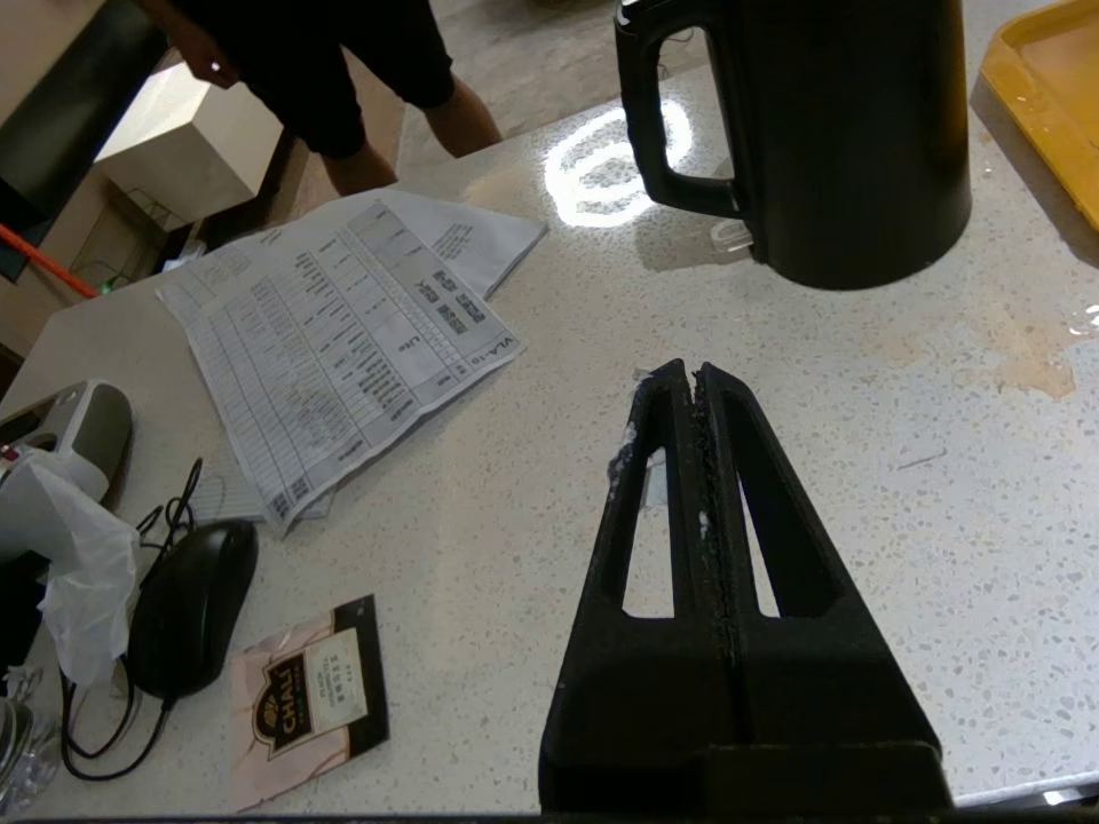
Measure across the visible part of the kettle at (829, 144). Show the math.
Real size ~ 18.5 cm
Endpoints: (632, 144), (966, 144)
Size in pixels = 966 - 632 = 334 px
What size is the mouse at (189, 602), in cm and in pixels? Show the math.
Real size ~ 10.9 cm
Endpoints: (158, 697), (217, 522)
Size in pixels = sqrt((217 - 158)**2 + (697 - 522)**2) = 185 px
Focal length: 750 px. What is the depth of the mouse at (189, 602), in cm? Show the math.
Depth = focal length * real size / size in pixels = 750 * 10.9 / 185 = 44.2 cm
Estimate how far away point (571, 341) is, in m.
0.507
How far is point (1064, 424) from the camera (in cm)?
36.3
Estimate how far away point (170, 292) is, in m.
0.722
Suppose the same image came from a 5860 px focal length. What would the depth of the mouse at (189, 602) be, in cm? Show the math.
Depth = focal length * real size / size in pixels = 5860 * 10.9 / 185 = 345.3 cm
